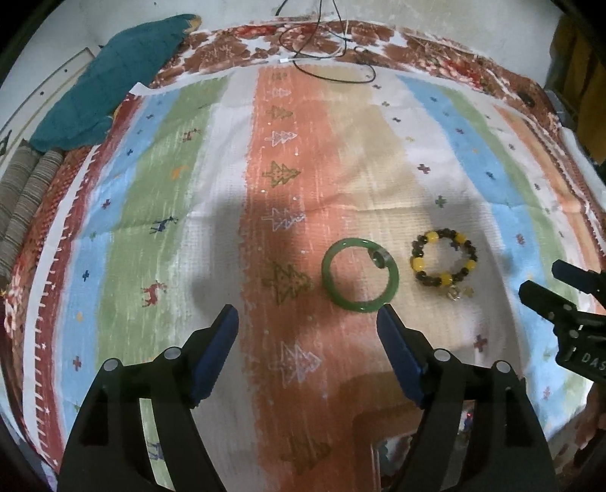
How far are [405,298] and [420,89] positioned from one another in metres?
0.479

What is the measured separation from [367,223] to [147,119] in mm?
457

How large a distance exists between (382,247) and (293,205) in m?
0.100

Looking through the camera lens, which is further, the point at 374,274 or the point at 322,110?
the point at 322,110

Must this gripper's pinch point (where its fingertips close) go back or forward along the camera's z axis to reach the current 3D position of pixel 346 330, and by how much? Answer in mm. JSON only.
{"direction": "forward", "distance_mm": 57}

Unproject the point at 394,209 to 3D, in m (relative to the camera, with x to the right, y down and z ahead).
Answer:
(0.097, -0.046, 0.244)

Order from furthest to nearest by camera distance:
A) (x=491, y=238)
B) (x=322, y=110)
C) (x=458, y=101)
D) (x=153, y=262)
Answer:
(x=458, y=101) → (x=322, y=110) → (x=491, y=238) → (x=153, y=262)

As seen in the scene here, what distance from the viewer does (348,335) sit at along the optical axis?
7.30 inches

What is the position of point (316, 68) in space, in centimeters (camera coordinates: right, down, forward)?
(1.9, -39.3, 39.3)

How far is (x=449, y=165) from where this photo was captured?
28.0cm

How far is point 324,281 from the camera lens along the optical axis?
0.205m

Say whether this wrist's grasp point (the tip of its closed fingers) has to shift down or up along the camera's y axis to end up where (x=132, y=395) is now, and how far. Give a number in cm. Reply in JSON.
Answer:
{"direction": "down", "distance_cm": 1.8}

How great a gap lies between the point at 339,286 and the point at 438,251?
0.119 meters

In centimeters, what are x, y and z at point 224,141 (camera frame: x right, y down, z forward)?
(-11.5, -15.0, 28.3)

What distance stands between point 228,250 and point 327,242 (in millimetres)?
95

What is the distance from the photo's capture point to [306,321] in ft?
0.617

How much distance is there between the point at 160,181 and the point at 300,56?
1.494ft

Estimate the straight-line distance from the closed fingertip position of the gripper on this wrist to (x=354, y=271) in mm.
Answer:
93

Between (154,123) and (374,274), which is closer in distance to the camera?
(374,274)

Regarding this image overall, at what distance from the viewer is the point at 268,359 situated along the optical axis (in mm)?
171

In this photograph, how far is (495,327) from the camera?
0.184 m

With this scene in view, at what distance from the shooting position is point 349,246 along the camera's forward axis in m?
0.222

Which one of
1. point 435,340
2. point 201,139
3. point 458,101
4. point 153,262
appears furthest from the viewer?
point 458,101

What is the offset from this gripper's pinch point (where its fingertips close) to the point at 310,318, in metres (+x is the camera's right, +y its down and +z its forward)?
(0.002, 0.022, 0.059)

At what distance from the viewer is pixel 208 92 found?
13.96 inches

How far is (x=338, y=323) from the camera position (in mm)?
189
